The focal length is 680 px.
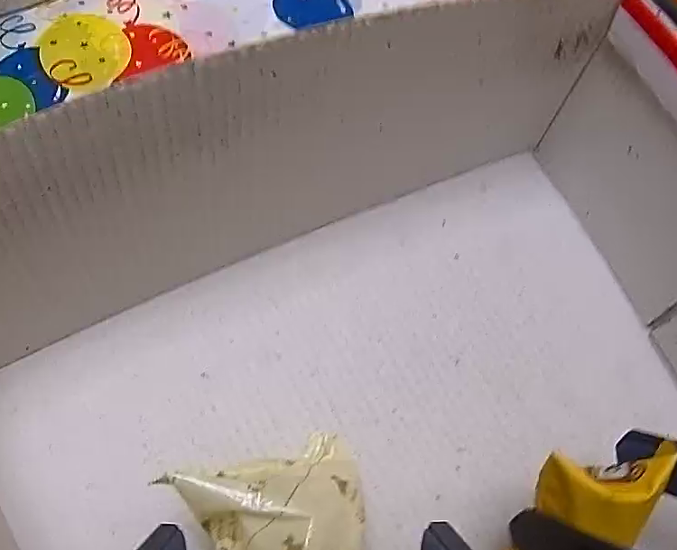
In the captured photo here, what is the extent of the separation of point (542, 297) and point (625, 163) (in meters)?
0.068

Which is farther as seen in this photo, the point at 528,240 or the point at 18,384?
the point at 528,240

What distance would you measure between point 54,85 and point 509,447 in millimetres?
257

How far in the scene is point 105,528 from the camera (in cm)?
20.9

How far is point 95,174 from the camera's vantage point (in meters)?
0.179

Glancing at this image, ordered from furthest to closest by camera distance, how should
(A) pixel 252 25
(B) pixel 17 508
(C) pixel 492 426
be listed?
(A) pixel 252 25 → (C) pixel 492 426 → (B) pixel 17 508

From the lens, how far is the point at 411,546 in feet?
0.732

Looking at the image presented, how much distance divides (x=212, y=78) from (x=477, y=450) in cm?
16.1

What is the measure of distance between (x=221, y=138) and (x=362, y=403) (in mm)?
109

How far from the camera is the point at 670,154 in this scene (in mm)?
235

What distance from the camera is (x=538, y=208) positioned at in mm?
301

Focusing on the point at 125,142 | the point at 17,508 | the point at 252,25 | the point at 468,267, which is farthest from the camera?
the point at 252,25

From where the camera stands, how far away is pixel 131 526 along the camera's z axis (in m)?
0.211

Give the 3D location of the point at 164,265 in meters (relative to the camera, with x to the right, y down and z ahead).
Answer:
(-0.061, -0.004, 0.234)

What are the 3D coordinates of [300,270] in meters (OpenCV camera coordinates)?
(-0.015, -0.002, 0.265)

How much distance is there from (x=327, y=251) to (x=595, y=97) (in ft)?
0.425

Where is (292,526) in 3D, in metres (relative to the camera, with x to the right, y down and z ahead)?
(-0.013, 0.072, 0.184)

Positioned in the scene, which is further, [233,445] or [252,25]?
[252,25]

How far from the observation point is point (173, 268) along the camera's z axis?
9.38 inches

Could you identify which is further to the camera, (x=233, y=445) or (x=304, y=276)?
(x=304, y=276)

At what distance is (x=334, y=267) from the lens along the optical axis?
26.8 centimetres

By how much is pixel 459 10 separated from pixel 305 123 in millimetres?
61

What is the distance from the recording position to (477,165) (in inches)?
11.76
